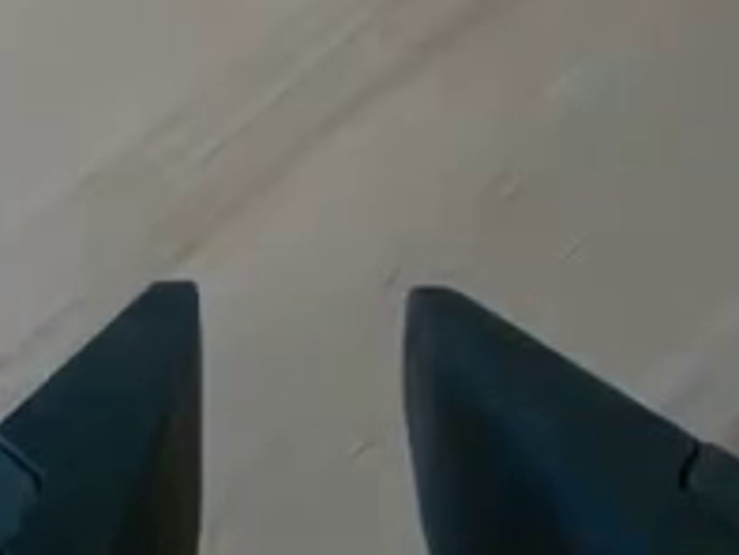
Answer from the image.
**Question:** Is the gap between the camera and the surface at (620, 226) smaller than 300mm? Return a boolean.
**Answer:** true

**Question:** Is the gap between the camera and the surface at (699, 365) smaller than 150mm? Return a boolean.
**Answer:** false

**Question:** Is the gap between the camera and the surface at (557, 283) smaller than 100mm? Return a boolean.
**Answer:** false

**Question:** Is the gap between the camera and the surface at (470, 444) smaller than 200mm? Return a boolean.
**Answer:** true

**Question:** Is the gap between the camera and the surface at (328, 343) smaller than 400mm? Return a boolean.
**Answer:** true

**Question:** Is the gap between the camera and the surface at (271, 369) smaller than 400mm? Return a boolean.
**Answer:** true

